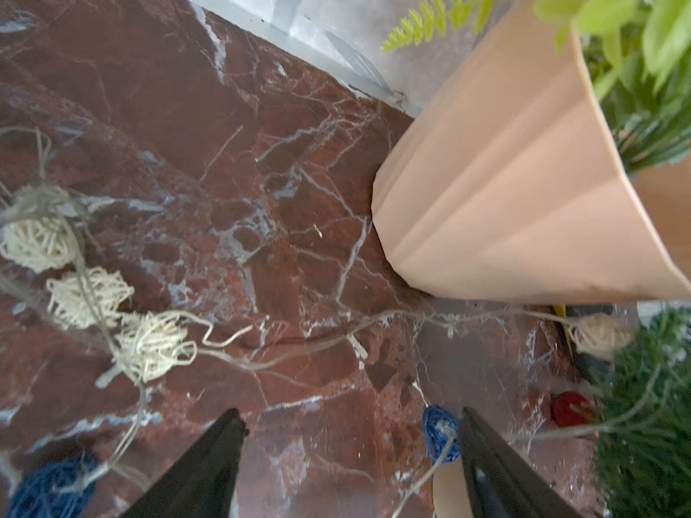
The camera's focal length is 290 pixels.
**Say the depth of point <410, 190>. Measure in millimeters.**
About 216 mm.

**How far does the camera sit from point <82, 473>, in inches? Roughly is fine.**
6 in, roughly.

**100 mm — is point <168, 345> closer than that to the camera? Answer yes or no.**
no

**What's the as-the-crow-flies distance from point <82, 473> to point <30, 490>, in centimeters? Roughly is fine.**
They're about 2 cm apart.

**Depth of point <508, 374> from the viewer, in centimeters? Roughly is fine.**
Approximately 34 cm.

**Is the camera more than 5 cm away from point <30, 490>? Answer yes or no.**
yes

